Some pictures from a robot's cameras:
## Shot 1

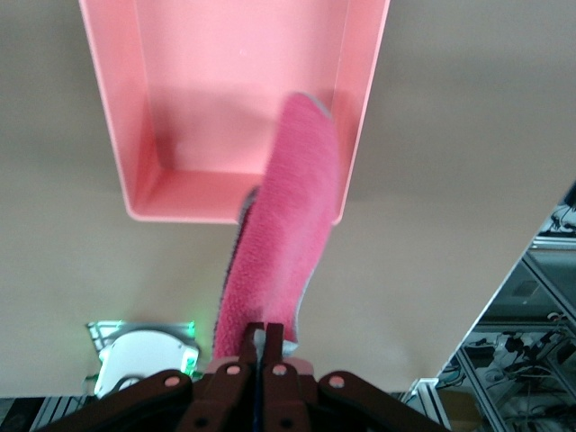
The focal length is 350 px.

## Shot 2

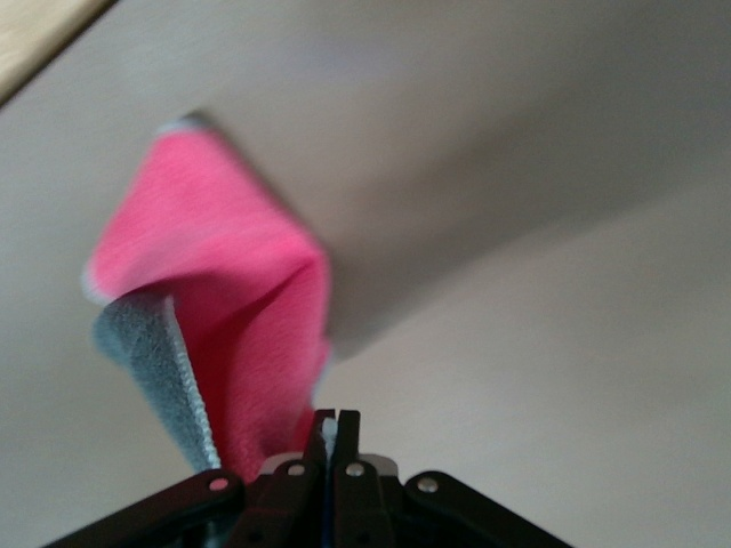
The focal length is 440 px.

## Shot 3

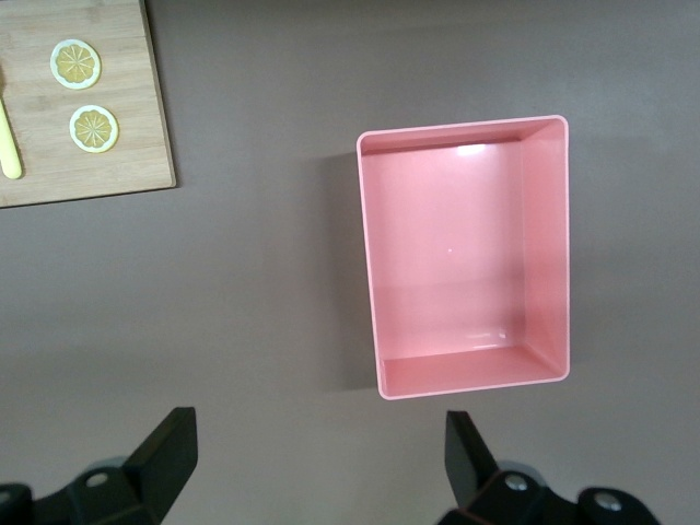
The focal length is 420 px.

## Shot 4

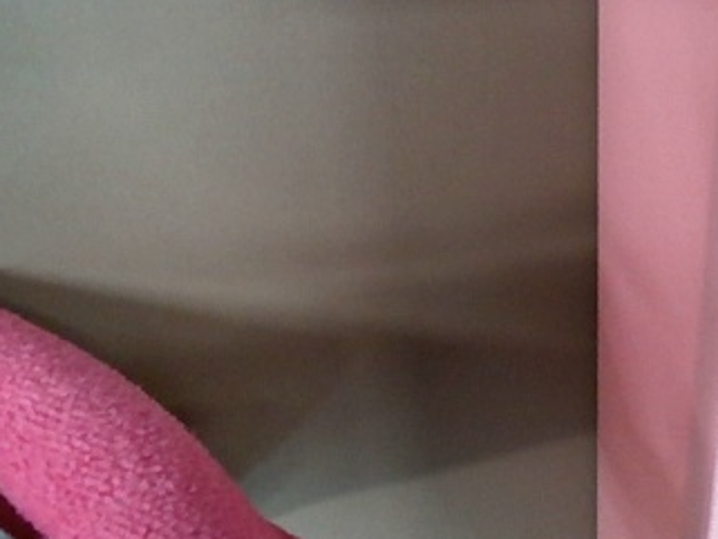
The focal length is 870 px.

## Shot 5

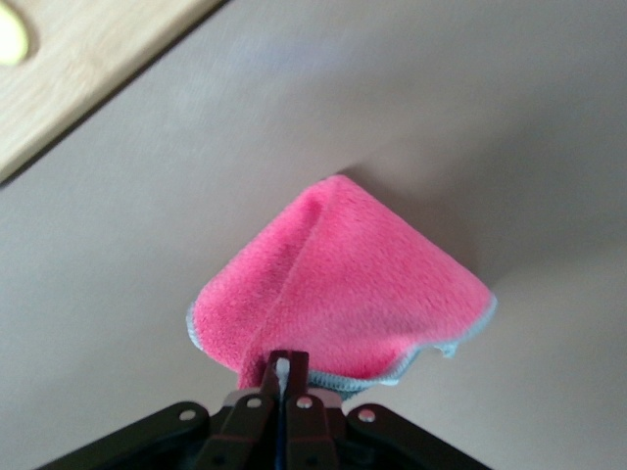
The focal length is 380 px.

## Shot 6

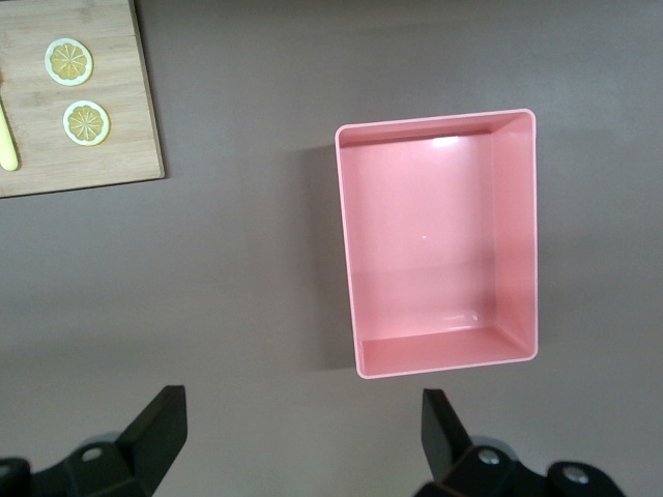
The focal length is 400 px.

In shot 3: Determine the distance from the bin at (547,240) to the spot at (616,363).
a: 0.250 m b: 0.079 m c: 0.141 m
a
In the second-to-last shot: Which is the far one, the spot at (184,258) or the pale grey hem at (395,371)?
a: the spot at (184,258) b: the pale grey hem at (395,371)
a
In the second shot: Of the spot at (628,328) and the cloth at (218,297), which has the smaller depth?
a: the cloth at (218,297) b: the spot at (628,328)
a
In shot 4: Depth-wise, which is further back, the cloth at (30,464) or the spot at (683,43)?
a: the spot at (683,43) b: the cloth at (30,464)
b
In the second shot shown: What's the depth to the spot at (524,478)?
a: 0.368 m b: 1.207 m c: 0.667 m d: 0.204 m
a
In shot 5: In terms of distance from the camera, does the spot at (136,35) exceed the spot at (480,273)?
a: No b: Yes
a
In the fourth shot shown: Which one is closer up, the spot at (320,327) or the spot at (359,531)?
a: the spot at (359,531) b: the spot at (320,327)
b
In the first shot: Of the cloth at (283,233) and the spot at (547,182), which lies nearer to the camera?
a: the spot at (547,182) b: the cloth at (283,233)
b
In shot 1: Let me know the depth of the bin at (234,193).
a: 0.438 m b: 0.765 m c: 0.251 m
a
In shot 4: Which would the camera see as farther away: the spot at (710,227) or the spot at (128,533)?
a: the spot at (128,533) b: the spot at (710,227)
a
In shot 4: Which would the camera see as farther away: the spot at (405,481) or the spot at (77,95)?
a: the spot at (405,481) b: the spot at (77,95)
a
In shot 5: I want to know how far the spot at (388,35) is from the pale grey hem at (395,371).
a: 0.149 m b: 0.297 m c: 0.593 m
a
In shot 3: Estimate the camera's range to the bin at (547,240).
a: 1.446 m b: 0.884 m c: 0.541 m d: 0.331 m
c
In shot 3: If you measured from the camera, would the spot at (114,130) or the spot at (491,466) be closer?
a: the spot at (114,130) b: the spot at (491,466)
b
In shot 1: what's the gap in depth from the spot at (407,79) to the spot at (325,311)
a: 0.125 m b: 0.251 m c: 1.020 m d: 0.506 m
b
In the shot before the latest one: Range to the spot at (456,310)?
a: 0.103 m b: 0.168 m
b
